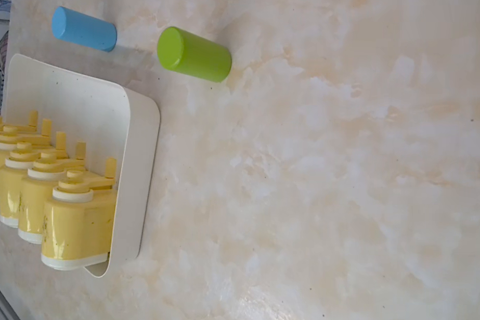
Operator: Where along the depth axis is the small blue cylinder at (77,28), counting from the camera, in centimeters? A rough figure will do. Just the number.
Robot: 35
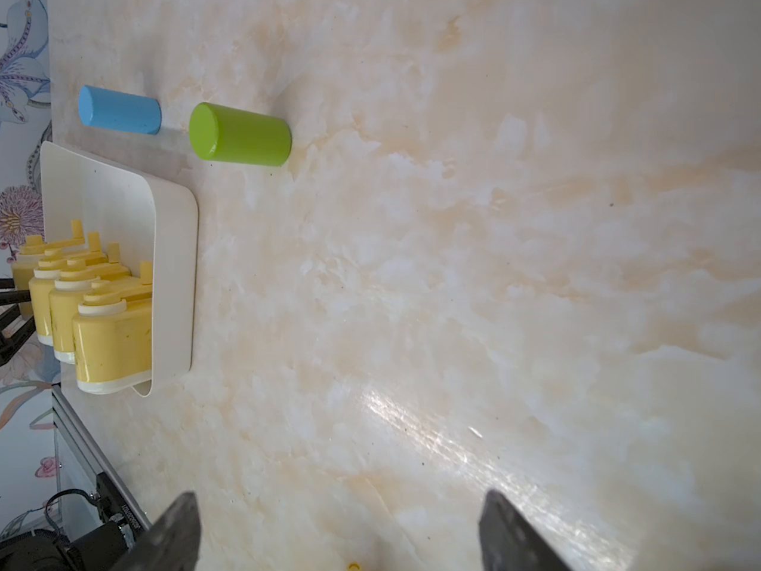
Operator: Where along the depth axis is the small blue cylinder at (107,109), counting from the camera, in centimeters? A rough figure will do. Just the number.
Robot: 32
